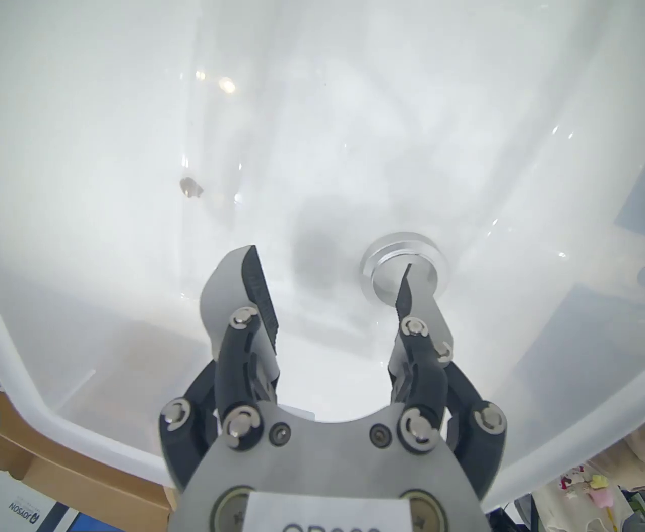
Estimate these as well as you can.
> How far back from the lens is the spot at pixel column 257, row 157? Answer in a sentence.
The camera is separated from the spot at pixel column 257, row 157 by 12 cm.
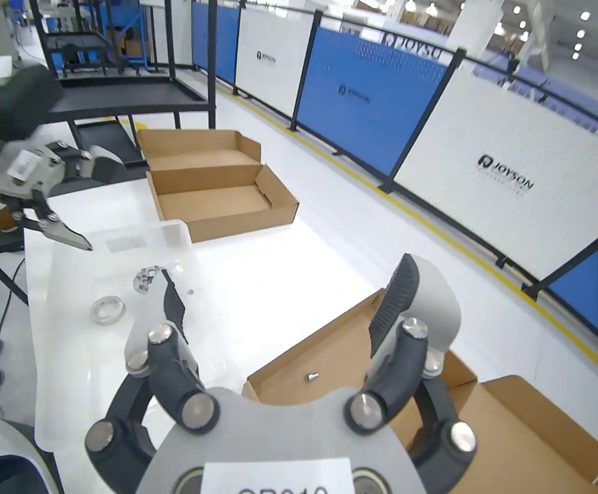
> How far back from the lens is the open cardboard box at pixel column 220, row 187? Answer in a sentence.
The camera is separated from the open cardboard box at pixel column 220, row 187 by 66 cm.
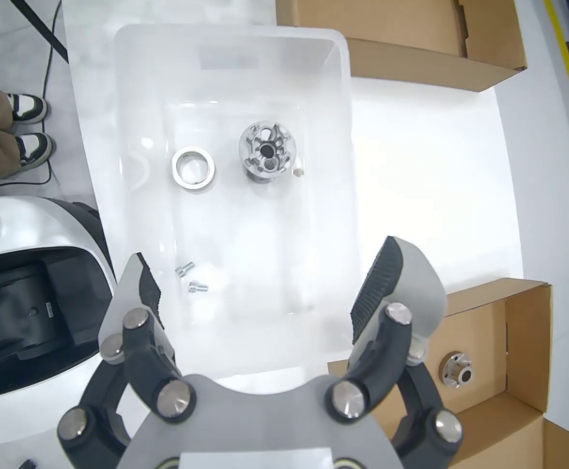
> How far back from the lens is the slotted metal hub at pixel column 267, row 151? Answer in a sentence.
The camera is separated from the slotted metal hub at pixel column 267, row 151 by 23 cm.
